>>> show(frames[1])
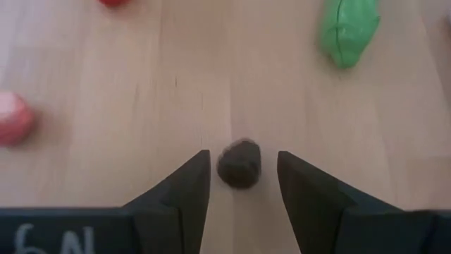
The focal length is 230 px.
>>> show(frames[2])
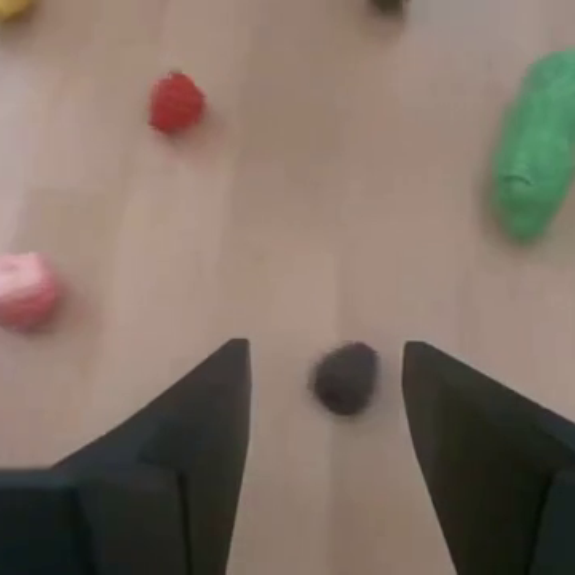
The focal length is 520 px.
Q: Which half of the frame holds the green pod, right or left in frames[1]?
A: right
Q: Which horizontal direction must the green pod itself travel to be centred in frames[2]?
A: left
